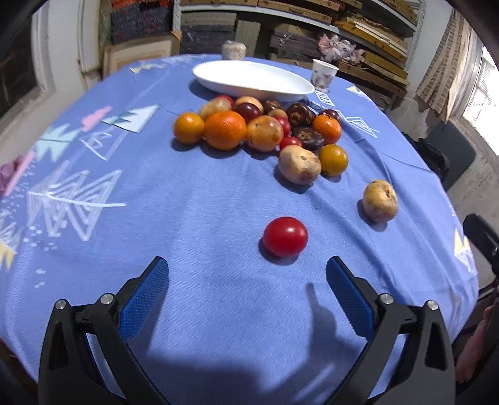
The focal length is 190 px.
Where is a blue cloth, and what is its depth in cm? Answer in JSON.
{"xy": [245, 326], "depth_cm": 10.7}
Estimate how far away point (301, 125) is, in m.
0.253
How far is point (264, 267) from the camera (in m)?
0.136
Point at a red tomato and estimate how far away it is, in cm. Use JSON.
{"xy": [284, 238], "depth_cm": 13.0}
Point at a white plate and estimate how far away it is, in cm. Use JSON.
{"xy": [231, 78], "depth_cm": 37.1}
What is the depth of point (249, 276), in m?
0.130
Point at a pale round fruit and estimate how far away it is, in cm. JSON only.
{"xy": [380, 203], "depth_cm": 16.0}
